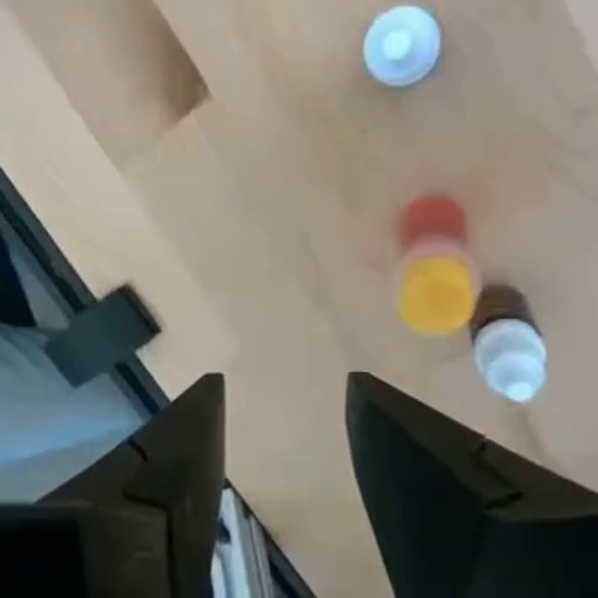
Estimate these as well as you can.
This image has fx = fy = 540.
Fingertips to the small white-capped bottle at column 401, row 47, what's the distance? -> The small white-capped bottle at column 401, row 47 lies roughly 0.083 meters from the fingertips.
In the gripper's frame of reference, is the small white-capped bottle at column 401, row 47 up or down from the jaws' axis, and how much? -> The up/down offset of the small white-capped bottle at column 401, row 47 from the tool axis, in gripper coordinates, is 0.068 meters up.
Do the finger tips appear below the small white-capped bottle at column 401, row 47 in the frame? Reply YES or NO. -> YES.
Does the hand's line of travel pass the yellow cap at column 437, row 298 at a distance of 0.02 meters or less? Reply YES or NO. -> NO
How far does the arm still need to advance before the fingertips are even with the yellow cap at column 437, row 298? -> Projected onto the approach axis, the distance from the fingertips to the yellow cap at column 437, row 298 comes to 0.019 meters.
